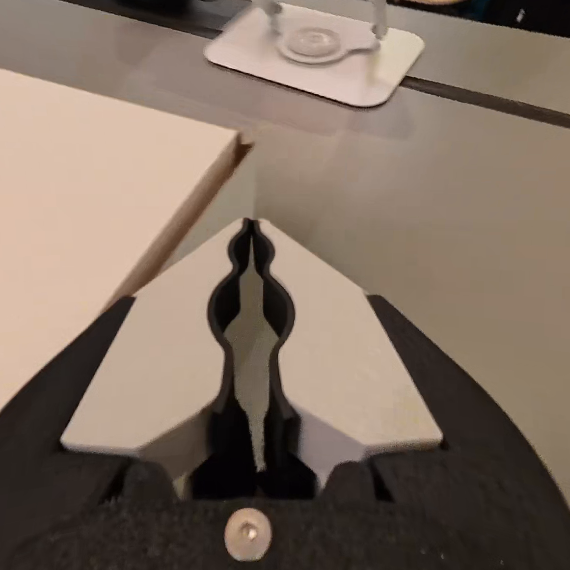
Which has the lower depth value, the surface at (465,340) or the surface at (52,385)? Use a full sentence. Of the surface at (465,340) and the surface at (52,385), nearest the camera position is the surface at (52,385).
How far into the scene is the surface at (319,533), counting from the camera? Use a full sentence. The camera sees the surface at (319,533) at a depth of 52 mm.
Find the distance between the surface at (385,248) and the camera. Use a full sentence. Relative to the camera, the surface at (385,248) sits at a depth of 310 mm.
how much behind the surface at (159,230) is the surface at (533,365)
Use a full sentence. Along the optical axis, the surface at (533,365) is offset behind the surface at (159,230) by 85 mm.
